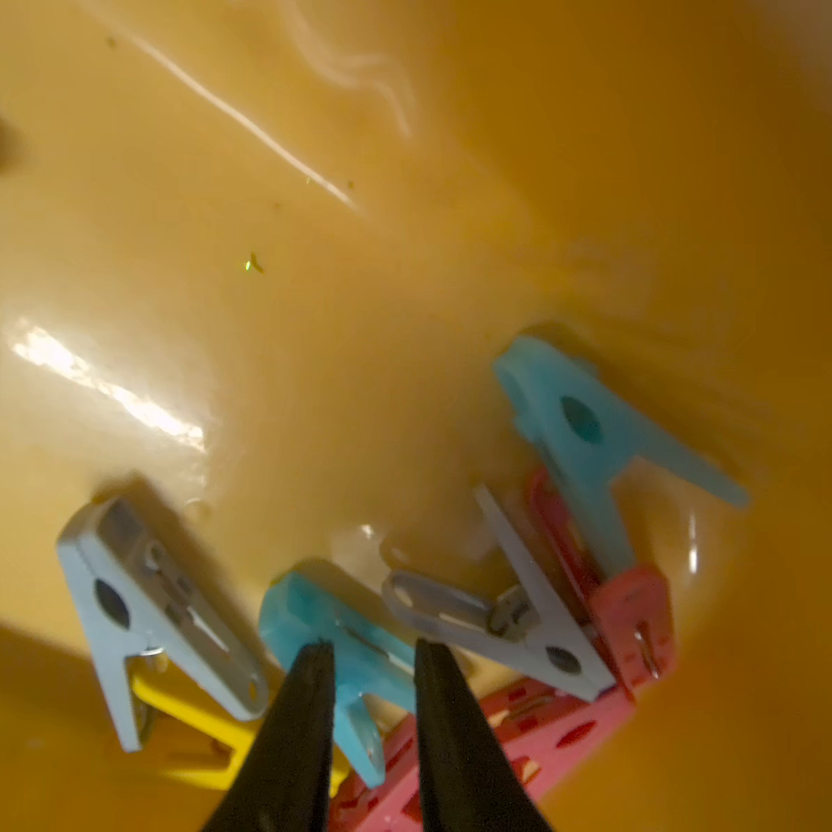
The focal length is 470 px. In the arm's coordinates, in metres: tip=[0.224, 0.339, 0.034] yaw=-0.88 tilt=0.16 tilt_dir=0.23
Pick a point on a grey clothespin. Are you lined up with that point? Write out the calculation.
Grey clothespin: at (145, 611)
Spot straight below the gripper: (373, 644)
Offset right in the image ~ -0.044 m
Offset up in the image ~ 0.016 m
Image right, in the arm's axes = (cos(yaw), sin(yaw)) = (cos(-0.88), sin(-0.88)) = (0.637, -0.771)
Image up, in the arm's axes = (-sin(yaw), cos(yaw)) = (0.771, 0.637)
Move = offset right * image right + offset up * image up = -0.044 * (0.637, -0.771) + 0.016 * (0.771, 0.637) = (-0.016, 0.044) m
New position = tip + move = (0.224, 0.339) + (-0.016, 0.044) = (0.208, 0.383) m
Length of the move = sqrt((-0.016)**2 + 0.044**2) = 0.047 m
Lined up (within 0.02 m)? 0.047 >= 0.02, so no
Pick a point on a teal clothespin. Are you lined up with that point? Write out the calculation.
Teal clothespin: at (302, 616)
Spot straight below the gripper: (373, 644)
Offset right in the image ~ -0.015 m
Offset up in the image ~ 0.009 m
Image right, in the arm's axes = (cos(yaw), sin(yaw)) = (cos(-0.88), sin(-0.88)) = (0.637, -0.771)
Image up, in the arm's axes = (-sin(yaw), cos(yaw)) = (0.771, 0.637)
Move = offset right * image right + offset up * image up = -0.015 * (0.637, -0.771) + 0.009 * (0.771, 0.637) = (-0.003, 0.017) m
New position = tip + move = (0.224, 0.339) + (-0.003, 0.017) = (0.221, 0.356) m
Length of the move = sqrt((-0.003)**2 + 0.017**2) = 0.017 m
Lined up (within 0.02 m)? 0.017 < 0.02, so yes
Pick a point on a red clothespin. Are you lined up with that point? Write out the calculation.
Red clothespin: at (625, 602)
Spot straight below the gripper: (373, 644)
Offset right in the image ~ 0.051 m
Offset up in the image ~ 0.013 m
Image right, in the arm's axes = (cos(yaw), sin(yaw)) = (cos(-0.88), sin(-0.88)) = (0.637, -0.771)
Image up, in the arm's axes = (-sin(yaw), cos(yaw)) = (0.771, 0.637)
Move = offset right * image right + offset up * image up = 0.051 * (0.637, -0.771) + 0.013 * (0.771, 0.637) = (0.043, -0.031) m
New position = tip + move = (0.224, 0.339) + (0.043, -0.031) = (0.267, 0.308) m
Length of the move = sqrt(0.043**2 + (-0.031)**2) = 0.053 m
Lined up (within 0.02 m)? 0.053 >= 0.02, so no
